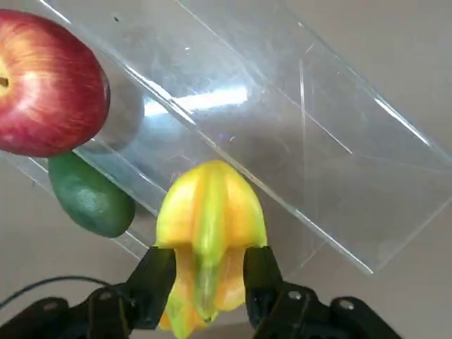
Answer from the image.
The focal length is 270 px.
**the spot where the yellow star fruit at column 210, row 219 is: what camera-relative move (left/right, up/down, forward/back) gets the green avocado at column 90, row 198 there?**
right: 4.1 inches, down: 0.2 inches and back: 3.0 inches

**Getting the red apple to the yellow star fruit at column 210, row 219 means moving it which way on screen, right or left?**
right

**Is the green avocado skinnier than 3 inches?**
yes

